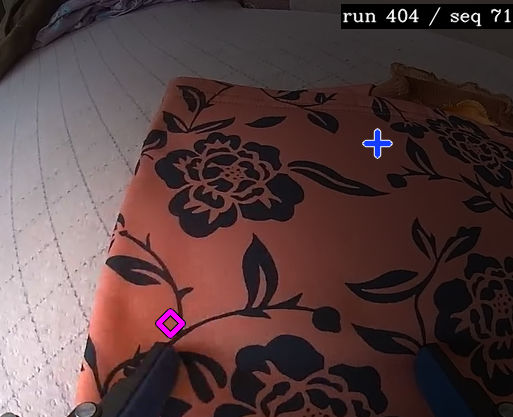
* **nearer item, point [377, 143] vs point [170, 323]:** point [170, 323]
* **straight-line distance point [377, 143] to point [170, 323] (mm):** 167
